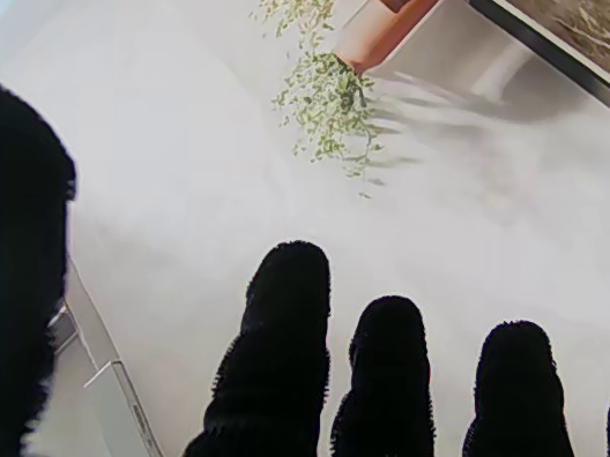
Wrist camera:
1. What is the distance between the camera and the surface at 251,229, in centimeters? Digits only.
82.8
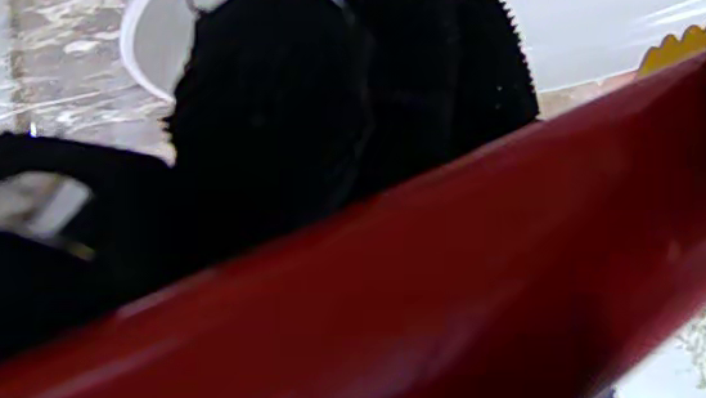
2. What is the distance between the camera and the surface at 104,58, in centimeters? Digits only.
28.7
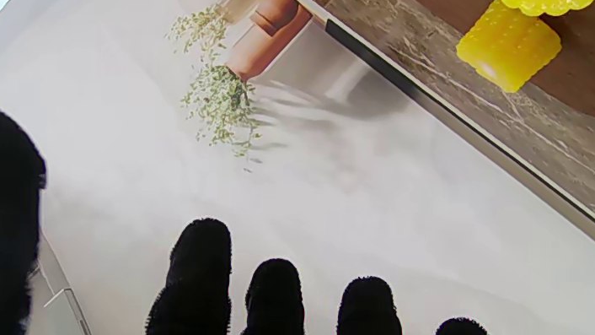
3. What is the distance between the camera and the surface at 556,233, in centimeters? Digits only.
59.0
